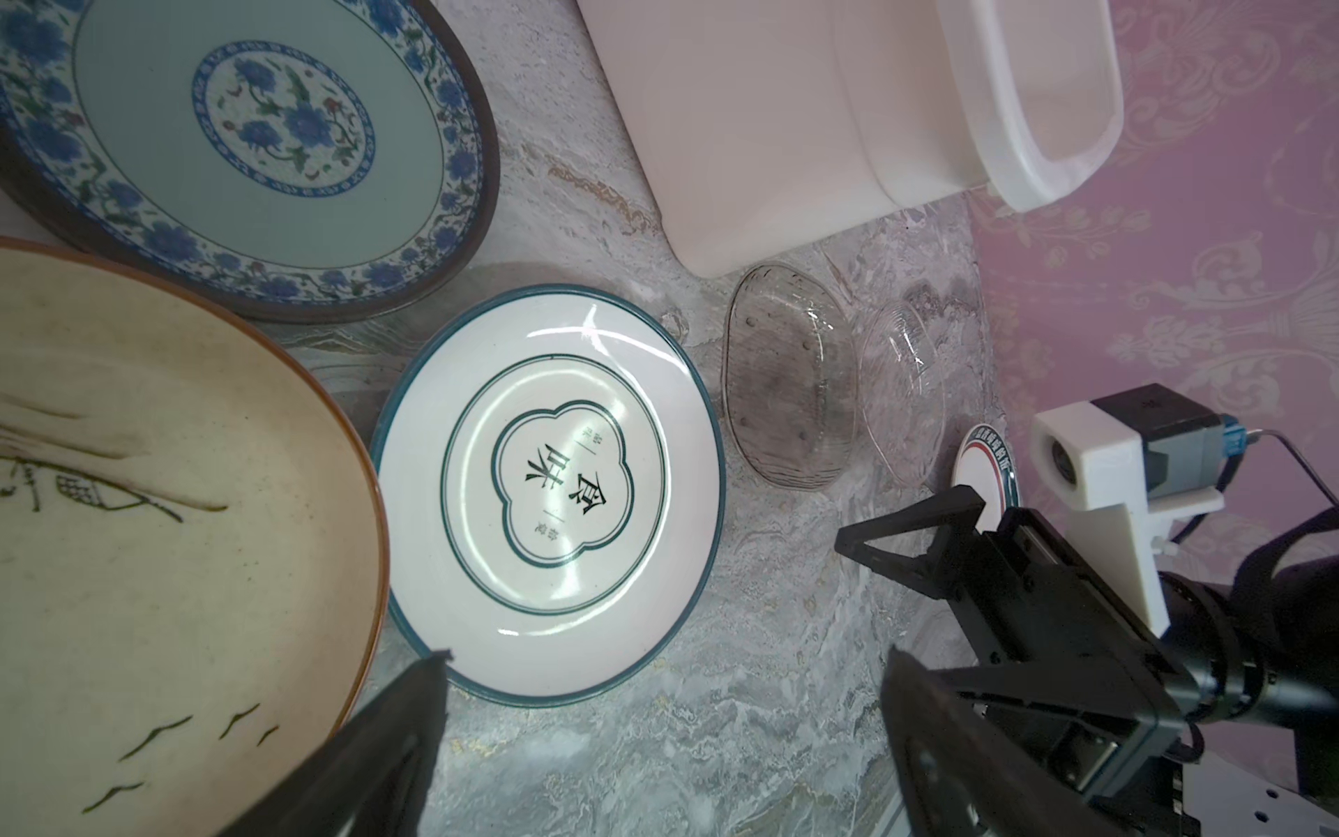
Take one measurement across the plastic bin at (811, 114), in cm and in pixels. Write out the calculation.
Actual size ≈ 26.1 cm
Edge pixels: (631, 138), (1116, 138)
Size in the image = 1116 - 631 = 485 px
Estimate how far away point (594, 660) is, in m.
0.226
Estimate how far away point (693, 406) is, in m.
0.273
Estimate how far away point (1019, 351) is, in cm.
64.3
